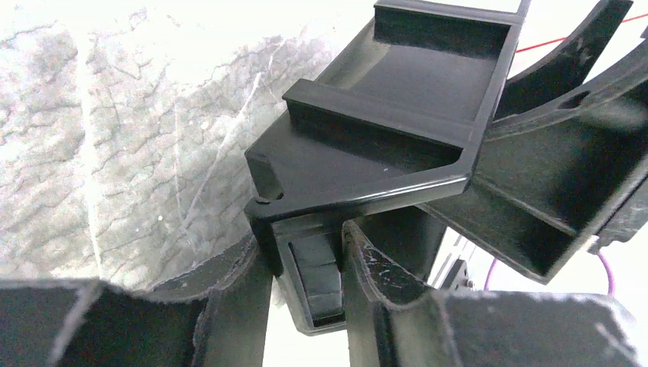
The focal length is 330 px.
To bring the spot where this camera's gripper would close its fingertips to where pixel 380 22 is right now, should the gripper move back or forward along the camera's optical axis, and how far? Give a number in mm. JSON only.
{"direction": "forward", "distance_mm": 33}

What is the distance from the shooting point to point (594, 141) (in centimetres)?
11.0

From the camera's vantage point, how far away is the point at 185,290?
0.232 ft

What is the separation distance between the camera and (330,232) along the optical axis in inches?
4.88

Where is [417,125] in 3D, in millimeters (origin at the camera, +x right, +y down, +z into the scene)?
(36, -23, 126)

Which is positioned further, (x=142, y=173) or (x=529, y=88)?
(x=529, y=88)

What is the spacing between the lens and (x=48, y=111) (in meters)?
0.115

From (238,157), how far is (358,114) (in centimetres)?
7.4

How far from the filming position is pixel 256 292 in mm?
100

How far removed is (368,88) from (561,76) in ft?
0.364

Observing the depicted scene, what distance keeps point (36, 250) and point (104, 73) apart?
0.227ft

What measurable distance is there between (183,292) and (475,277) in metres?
0.491

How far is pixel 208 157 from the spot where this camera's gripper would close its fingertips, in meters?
0.061

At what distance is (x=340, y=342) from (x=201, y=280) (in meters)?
0.194

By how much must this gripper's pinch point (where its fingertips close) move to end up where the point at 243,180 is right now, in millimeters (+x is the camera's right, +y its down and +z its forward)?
(-37, -20, 28)

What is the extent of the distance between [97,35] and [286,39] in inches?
4.01

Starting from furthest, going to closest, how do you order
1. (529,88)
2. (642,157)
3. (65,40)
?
(529,88), (65,40), (642,157)

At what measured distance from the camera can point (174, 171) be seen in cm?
14.9

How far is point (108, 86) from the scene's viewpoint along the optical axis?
129mm

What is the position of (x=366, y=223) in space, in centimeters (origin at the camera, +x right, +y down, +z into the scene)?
(2.6, 2.3, 20.0)

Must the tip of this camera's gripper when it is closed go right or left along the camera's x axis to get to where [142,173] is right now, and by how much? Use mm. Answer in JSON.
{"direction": "left", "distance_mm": 70}

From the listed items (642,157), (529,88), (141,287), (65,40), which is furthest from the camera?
(529,88)

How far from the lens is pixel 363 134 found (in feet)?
0.436

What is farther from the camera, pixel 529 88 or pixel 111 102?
pixel 529 88

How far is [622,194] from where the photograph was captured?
4.00 inches

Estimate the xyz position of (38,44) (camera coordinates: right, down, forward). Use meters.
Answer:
(-0.098, -0.049, 0.113)
